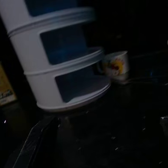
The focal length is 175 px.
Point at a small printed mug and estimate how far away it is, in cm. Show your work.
Location: (115, 65)
Edge pixels: (103, 69), (129, 66)
Apparent size = √((129 − 103)² + (69 − 66)²) = 26 px
Actual size ≈ 7.8 cm
Distance = focal length × actual size / apparent size = 175 × 7.8 / 26 = 52.5 cm
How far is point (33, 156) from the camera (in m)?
0.068
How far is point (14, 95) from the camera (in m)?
0.647
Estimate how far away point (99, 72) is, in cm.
61.0
